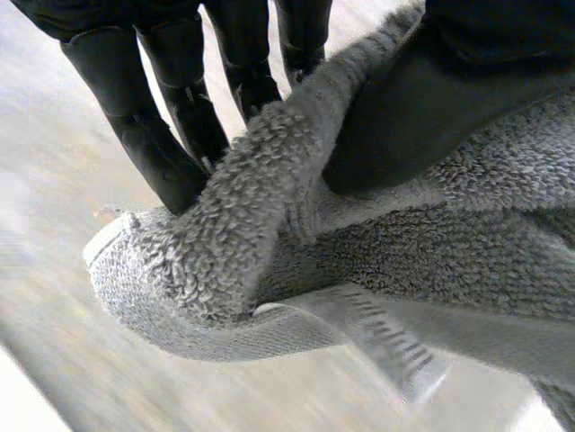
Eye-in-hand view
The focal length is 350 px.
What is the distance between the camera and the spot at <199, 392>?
About 18.9in.

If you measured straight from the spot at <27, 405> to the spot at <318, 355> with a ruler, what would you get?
About 15.3in.

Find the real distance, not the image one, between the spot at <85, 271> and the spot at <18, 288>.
About 3.6in.

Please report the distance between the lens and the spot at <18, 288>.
About 19.2in.

